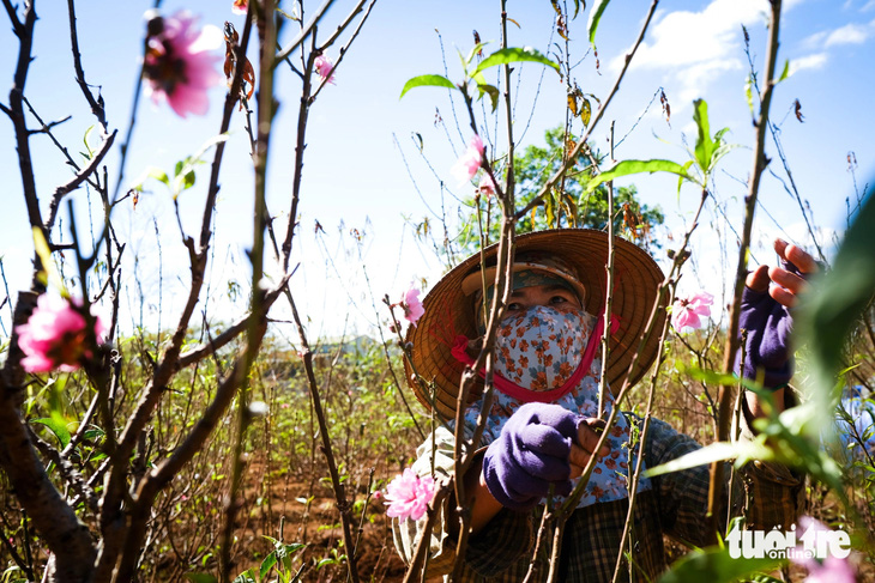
Operator: Is the camera more than 90 cm away from the spot at 538,447?
1. Yes 2. No
Robot: 2
Operator: i need the depth for the floral face mask at 561,382
1. 223.9 cm 2. 46.5 cm 3. 102.1 cm 4. 21.2 cm
Robot: 3
Operator: Determine whether the red mask strap at 539,394 or the conical straw hat at 591,277 is closer to the camera.
1. the red mask strap 2. the conical straw hat
Robot: 1
